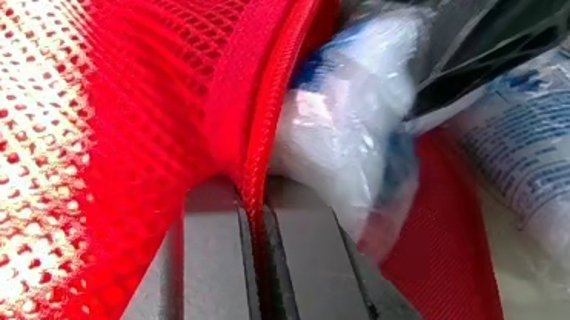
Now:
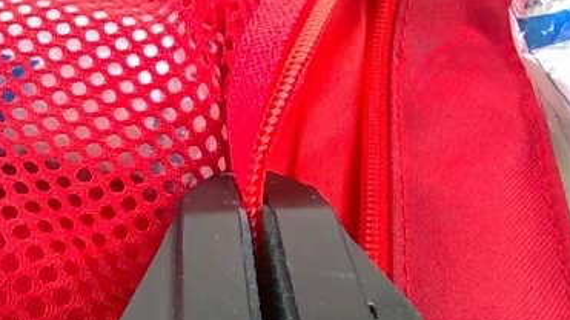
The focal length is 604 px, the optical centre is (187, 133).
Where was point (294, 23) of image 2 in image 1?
[268, 59]
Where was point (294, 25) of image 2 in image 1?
[268, 61]
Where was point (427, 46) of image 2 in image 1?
hidden
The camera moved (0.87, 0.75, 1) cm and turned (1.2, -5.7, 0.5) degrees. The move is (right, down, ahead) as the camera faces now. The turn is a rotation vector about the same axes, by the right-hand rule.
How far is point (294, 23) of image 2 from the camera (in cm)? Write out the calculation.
Match in image 1: (268, 59)
Lens distortion: small
Without the rotation = (268, 59) rotated by (-1.2, 5.7, -0.5) degrees = (329, 70)
Parallax in y = 70 − 23 = 47 px
Pixels from centre = 70 − 133 = -63 px
Depth = (focal length × move down − pixels from centre × move ahead) / parallax = (604 × 0.75 − (-63) × 1) / 47 = (453 − (-63)) / 47 = 516 / 47 = 11.0 cm
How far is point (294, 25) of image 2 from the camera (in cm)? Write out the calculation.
Match in image 1: (268, 61)
Lens distortion: small
Without the rotation = (268, 61) rotated by (-1.2, 5.7, -0.5) degrees = (329, 72)
Parallax in y = 72 − 25 = 47 px
Pixels from centre = 72 − 133 = -61 px
Depth = (focal length × move down − pixels from centre × move ahead) / parallax = (604 × 0.75 − (-61) × 1) / 47 = (453 − (-61)) / 47 = 514 / 47 = 10.9 cm
